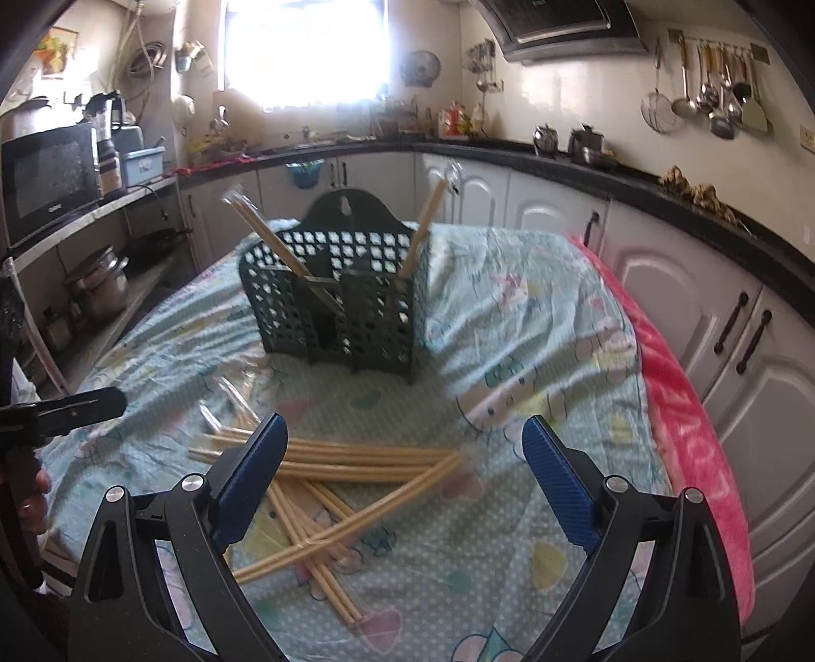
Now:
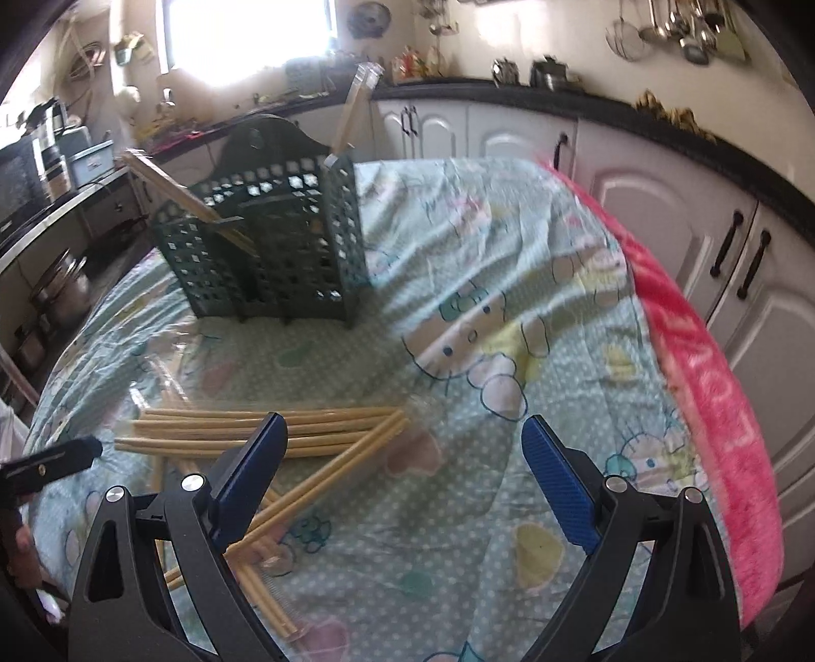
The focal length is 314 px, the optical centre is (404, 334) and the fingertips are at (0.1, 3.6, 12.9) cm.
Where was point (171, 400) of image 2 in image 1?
[247, 423]
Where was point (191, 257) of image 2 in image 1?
[277, 302]
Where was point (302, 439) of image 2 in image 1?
[373, 469]
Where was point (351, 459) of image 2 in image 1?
[415, 487]
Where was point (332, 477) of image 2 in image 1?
[399, 500]
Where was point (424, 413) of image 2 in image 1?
[471, 457]
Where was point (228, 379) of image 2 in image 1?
[303, 413]
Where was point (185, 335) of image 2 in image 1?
[255, 366]
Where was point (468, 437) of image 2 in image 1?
[503, 477]
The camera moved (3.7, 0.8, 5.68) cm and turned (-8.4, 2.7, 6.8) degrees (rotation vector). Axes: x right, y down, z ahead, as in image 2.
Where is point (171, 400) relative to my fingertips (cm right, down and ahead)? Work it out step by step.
In image 1: (247, 423)
Lens distortion: too large to triangulate
Depth ≈ 18.3 cm
Right of the camera ≈ -17.4 cm
Down from the camera ≈ 4.9 cm
From the fingertips = (right, down, depth) - fingertips = (-17.4, 4.9, 18.3) - (0.1, 3.6, 12.9) = (-17.5, 1.3, 5.4) cm
Would the fingertips close on that exact spot? no
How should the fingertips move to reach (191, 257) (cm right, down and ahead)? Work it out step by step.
In image 1: (277, 302)
Lens distortion: too large to triangulate
Depth ≈ 21.3 cm
Right of the camera ≈ -17.9 cm
Down from the camera ≈ -6.5 cm
From the fingertips = (right, down, depth) - fingertips = (-17.9, -6.5, 21.3) - (0.1, 3.6, 12.9) = (-18.0, -10.1, 8.4) cm
Would the fingertips close on that exact spot? no
